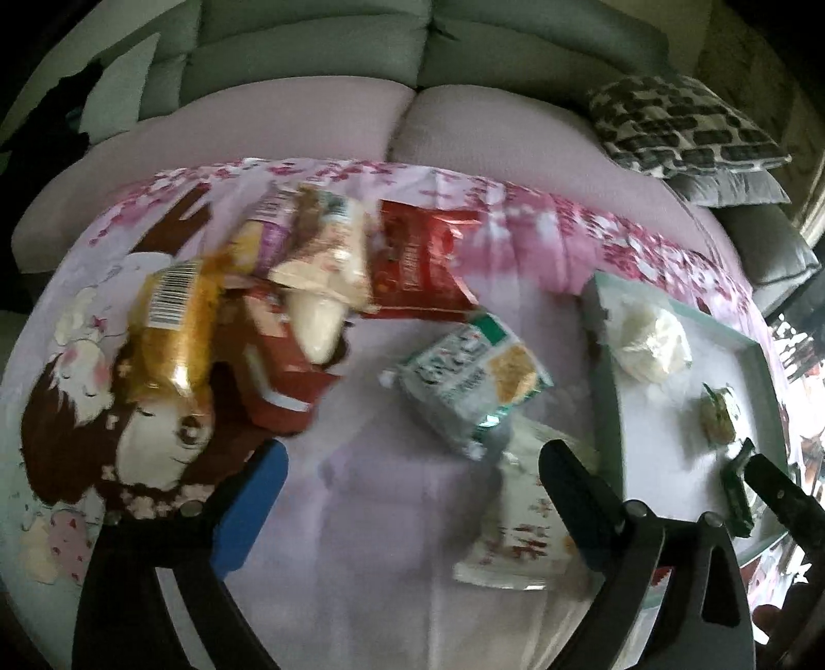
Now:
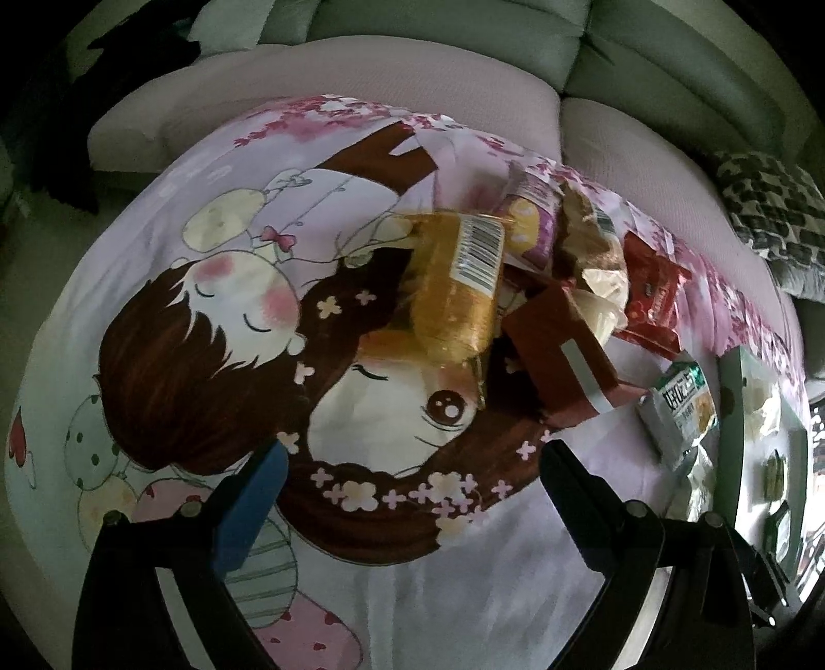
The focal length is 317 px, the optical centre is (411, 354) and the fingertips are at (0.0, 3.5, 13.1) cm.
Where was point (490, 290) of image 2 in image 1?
[179, 325]
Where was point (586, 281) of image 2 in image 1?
[274, 278]
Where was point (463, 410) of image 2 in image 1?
[201, 430]
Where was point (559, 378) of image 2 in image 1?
[248, 384]
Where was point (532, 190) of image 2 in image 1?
[265, 207]
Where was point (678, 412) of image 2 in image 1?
[446, 385]
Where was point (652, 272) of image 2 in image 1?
[404, 232]
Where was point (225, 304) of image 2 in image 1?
[75, 381]
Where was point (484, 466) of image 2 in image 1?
[217, 475]
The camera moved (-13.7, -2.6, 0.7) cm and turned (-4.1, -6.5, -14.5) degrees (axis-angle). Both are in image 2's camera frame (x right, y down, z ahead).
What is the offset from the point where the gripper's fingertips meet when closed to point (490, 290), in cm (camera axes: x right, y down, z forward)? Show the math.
Match in image 1: (179, 325)
Lens distortion: too large to triangulate
Depth by eye: about 14.1 cm
Right of the camera: about 3.7 cm
Down from the camera: about -3.0 cm
Offset = (right, down, depth) - fingertips = (3.7, -3.0, 14.1) - (0.0, 3.5, 13.1) = (3.7, -6.5, 1.0) cm
Between the fingers? no
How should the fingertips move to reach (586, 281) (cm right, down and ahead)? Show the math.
Match in image 1: (274, 278)
Lens distortion: too large to triangulate
Depth by eye: about 15.2 cm
Right of the camera: about 9.6 cm
Down from the camera: about -4.1 cm
Offset = (right, down, depth) - fingertips = (9.6, -4.1, 15.2) - (0.0, 3.5, 13.1) = (9.6, -7.6, 2.1) cm
Between the fingers? no
